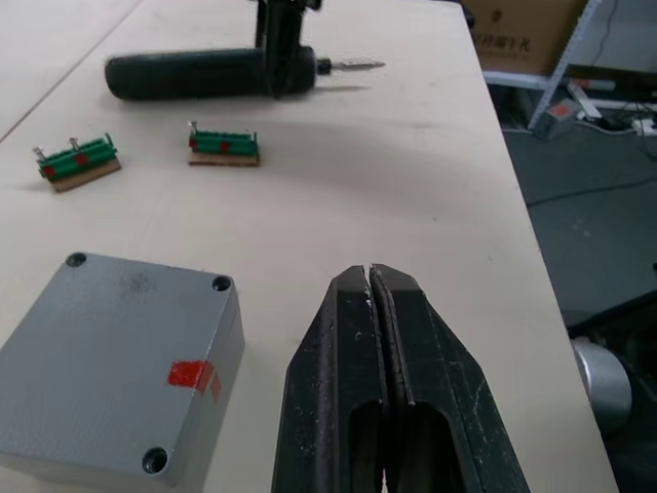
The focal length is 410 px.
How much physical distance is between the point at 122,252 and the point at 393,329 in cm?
21.1

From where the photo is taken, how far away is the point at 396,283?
0.08 metres

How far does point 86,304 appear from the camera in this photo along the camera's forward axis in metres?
0.15

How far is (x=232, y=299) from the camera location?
165 mm

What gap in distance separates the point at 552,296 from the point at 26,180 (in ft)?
1.12

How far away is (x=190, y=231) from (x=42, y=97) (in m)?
0.20

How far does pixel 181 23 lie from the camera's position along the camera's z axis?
43.6cm

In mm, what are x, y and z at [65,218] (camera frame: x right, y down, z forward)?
(-162, -16, 248)

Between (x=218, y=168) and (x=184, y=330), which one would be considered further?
(x=218, y=168)

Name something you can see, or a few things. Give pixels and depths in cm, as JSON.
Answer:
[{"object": "flat grey lid", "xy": [114, 340], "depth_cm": 14.3}]

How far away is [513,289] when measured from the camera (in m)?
0.24

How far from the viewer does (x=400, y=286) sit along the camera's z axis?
0.08m

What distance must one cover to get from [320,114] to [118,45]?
0.22 m

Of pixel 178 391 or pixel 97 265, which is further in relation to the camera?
pixel 97 265

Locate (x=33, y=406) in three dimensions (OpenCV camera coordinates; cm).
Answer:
(-9.3, 5.1, 12.7)

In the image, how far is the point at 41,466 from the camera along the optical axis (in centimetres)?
12.8

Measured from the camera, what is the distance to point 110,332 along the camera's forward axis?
5.73 inches

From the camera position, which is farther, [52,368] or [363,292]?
[52,368]
